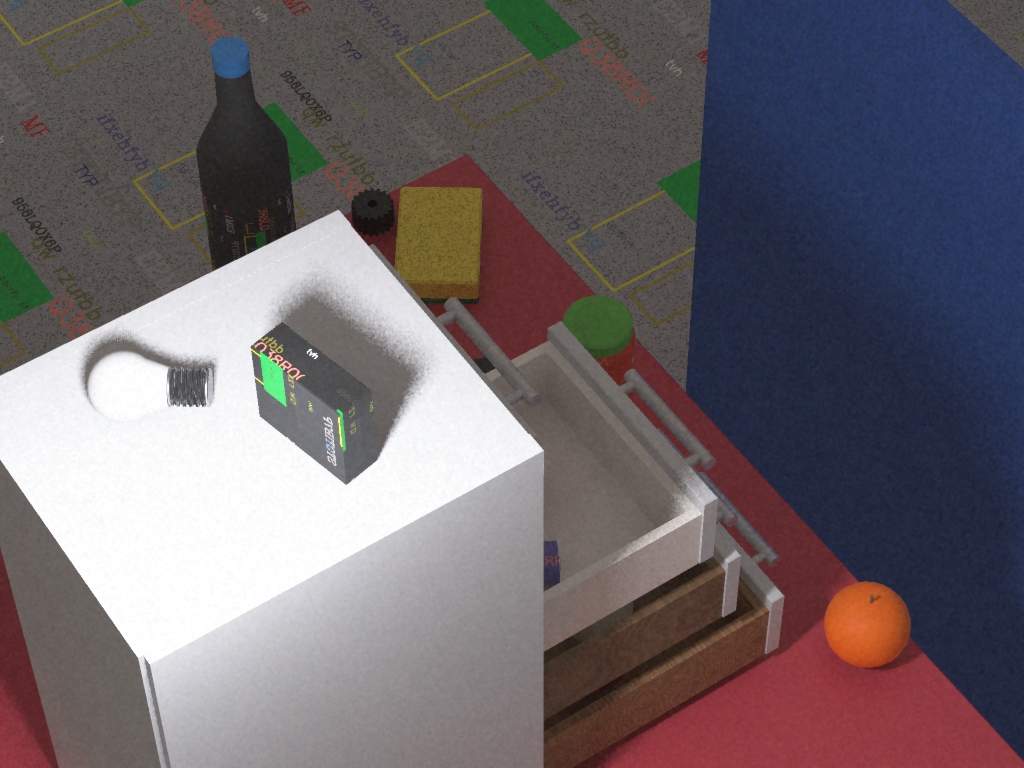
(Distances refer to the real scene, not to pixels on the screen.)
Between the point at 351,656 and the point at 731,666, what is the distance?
19.24 inches

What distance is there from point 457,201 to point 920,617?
0.727 m

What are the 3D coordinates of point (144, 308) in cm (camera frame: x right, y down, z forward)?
(-24.0, -4.9, 181.5)

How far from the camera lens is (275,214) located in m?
2.329

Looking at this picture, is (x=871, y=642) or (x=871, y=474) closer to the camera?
(x=871, y=642)

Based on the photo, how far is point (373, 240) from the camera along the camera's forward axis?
249.1 centimetres

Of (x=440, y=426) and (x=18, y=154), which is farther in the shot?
(x=18, y=154)

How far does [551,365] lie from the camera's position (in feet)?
6.803

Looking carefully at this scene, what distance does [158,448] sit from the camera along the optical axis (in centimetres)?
174.4

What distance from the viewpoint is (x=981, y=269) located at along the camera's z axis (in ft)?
8.006

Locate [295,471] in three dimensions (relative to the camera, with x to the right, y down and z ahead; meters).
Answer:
(-0.135, 0.055, 1.732)

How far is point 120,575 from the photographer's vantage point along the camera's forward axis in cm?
168.4

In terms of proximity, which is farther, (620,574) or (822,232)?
(822,232)

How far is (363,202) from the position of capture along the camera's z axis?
2.489m

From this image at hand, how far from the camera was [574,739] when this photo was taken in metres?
2.102

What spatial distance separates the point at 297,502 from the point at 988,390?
990mm

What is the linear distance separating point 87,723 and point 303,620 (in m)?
0.273
